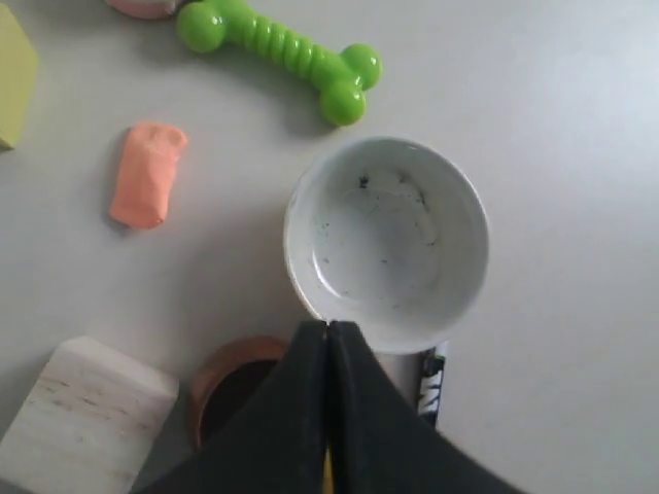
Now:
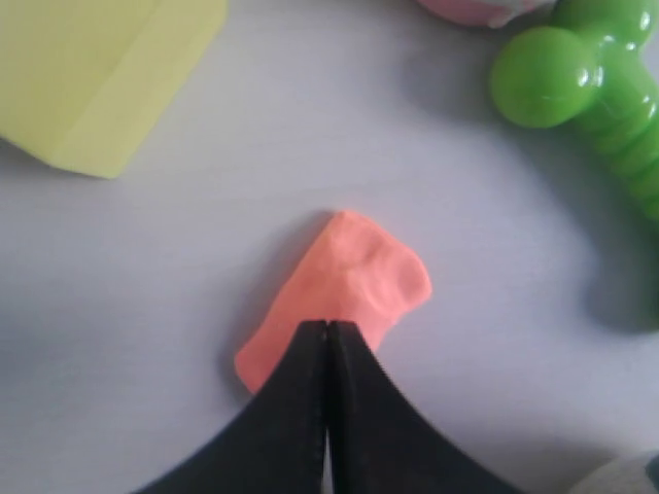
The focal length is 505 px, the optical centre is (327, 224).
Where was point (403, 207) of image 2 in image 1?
[168, 113]
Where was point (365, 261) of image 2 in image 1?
[150, 138]
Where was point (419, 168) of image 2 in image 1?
[168, 92]
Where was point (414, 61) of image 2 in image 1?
[143, 43]
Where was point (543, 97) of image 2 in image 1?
[199, 34]
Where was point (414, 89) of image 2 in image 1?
[149, 56]
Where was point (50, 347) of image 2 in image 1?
[13, 235]
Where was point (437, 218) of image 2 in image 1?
[188, 113]
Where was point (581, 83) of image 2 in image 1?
[215, 23]
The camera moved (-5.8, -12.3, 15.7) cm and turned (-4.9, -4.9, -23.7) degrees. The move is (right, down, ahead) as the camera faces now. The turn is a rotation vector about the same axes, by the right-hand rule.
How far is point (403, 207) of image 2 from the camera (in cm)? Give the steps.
In image 1: (168, 113)
Lens distortion: small
Without the rotation = (168, 113) rotated by (4.9, 4.9, 23.7) degrees = (276, 24)
Shift in y = 24 - 207 = -183 px
Pixels from centre = 24 - 224 = -200 px
Depth = (focal length * move down - pixels from centre * move ahead) / shift = (505 * (-12.3) - (-200) * 15.7) / (-183) = (-6211.5 - (-3140)) / (-183) = -3071.5 / (-183) = 16.8 cm
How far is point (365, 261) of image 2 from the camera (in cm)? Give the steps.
In image 1: (150, 138)
Lens distortion: small
Without the rotation = (150, 138) rotated by (4.9, 4.9, 23.7) degrees = (250, 41)
Shift in y = 41 - 261 = -220 px
Pixels from centre = 41 - 224 = -183 px
Depth = (focal length * move down - pixels from centre * move ahead) / shift = (505 * (-12.3) - (-183) * 15.7) / (-220) = (-6211.5 - (-2873.1)) / (-220) = -3338.4 / (-220) = 15.2 cm
